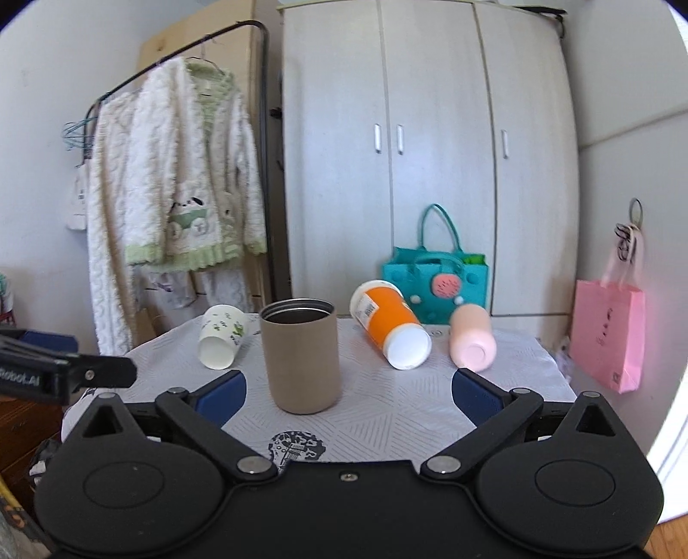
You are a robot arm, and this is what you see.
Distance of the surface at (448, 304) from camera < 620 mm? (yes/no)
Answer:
no
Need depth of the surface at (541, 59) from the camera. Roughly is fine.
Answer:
749 mm
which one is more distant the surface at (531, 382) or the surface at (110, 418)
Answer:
the surface at (531, 382)
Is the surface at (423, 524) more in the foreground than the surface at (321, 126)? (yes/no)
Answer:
yes
